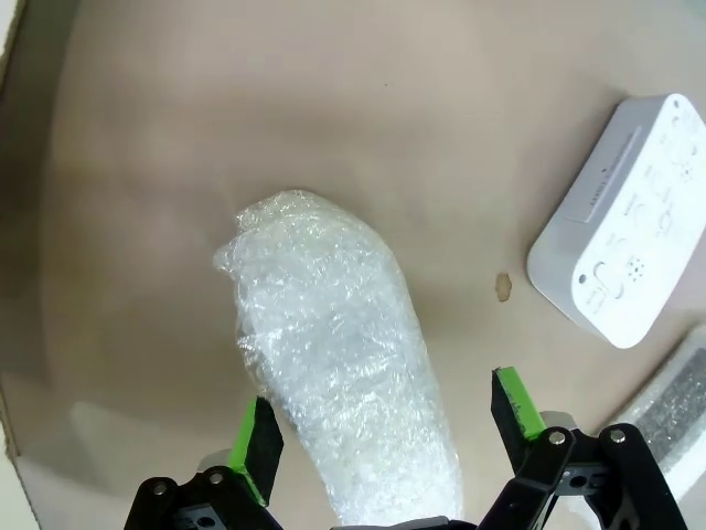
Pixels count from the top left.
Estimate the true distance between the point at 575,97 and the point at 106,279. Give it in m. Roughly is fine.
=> 0.28
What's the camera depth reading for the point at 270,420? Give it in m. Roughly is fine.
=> 0.13
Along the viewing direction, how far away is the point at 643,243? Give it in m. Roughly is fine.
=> 0.16
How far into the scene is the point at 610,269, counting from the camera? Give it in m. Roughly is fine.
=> 0.16
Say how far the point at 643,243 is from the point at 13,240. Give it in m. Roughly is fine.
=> 0.35
